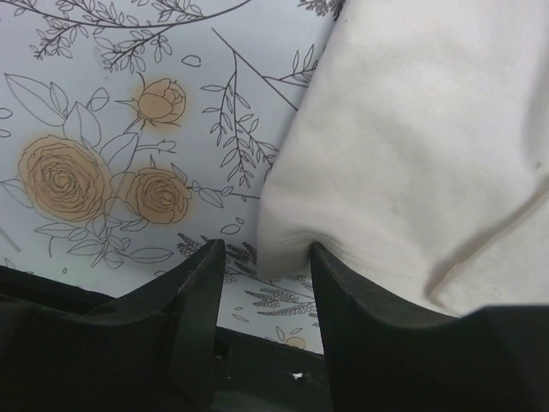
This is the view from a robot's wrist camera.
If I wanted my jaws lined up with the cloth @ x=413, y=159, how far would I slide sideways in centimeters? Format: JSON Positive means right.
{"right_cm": 5.8}
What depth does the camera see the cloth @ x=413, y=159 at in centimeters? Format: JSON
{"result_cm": 13.1}
